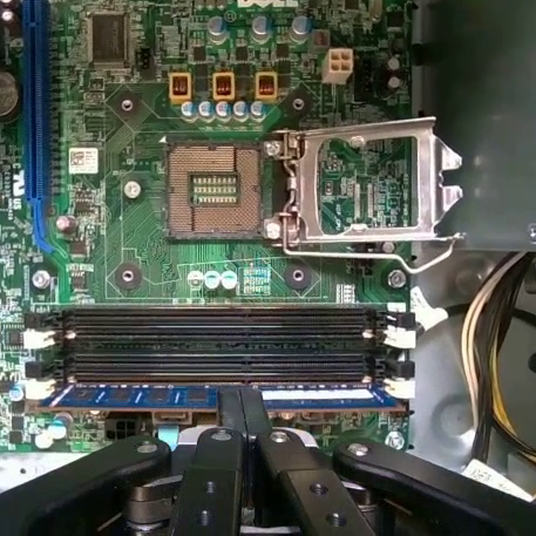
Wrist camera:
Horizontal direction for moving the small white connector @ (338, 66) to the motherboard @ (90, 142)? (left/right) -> left
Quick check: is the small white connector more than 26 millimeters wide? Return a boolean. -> false
